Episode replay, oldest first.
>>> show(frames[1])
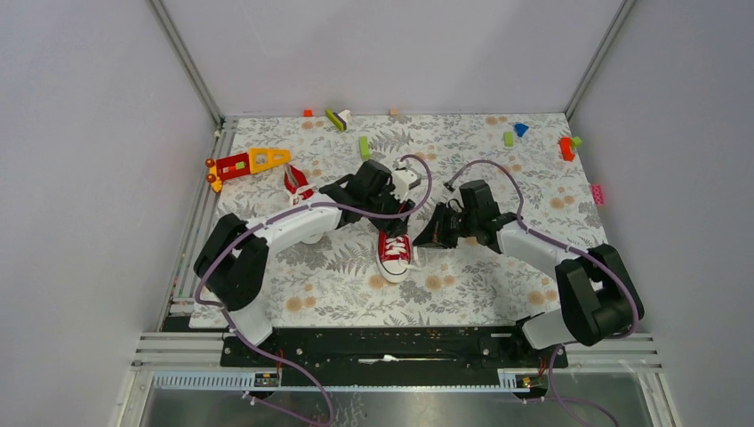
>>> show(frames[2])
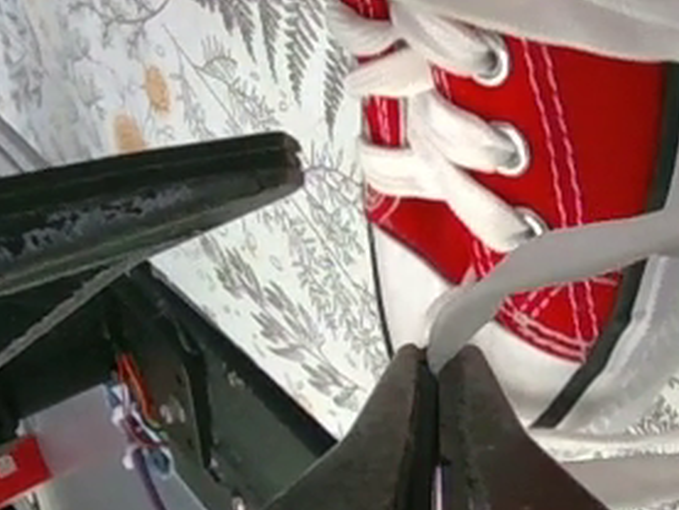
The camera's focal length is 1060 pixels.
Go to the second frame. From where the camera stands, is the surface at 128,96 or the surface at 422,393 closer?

the surface at 422,393

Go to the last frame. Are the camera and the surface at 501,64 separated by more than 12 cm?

yep

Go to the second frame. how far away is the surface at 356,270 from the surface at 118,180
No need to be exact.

21 cm

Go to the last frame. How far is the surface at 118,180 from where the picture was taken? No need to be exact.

13 cm

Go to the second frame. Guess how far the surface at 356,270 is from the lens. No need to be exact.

34 cm

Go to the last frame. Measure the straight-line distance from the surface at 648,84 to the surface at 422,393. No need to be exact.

7 cm

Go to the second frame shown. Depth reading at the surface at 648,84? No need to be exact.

16 cm

